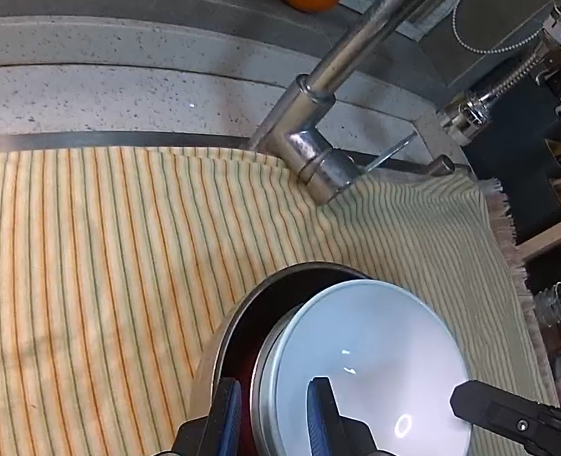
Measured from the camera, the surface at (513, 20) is 43.8cm away.
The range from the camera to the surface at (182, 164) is 26.8cm.
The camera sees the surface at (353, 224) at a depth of 32.9cm.
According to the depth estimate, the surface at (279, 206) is 29.3cm from the camera.
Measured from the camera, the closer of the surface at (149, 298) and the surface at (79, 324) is the surface at (79, 324).
